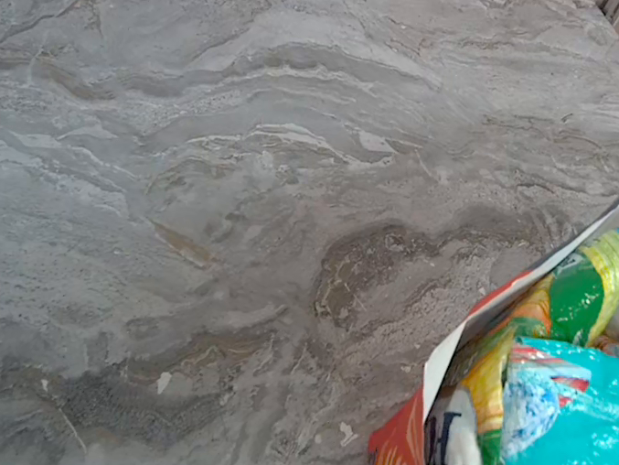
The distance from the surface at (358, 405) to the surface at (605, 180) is 348mm.
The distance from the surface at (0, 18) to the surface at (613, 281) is 530mm.
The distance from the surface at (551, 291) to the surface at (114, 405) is 290mm.
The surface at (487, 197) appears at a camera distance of 554mm.
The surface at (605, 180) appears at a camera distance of 592mm.
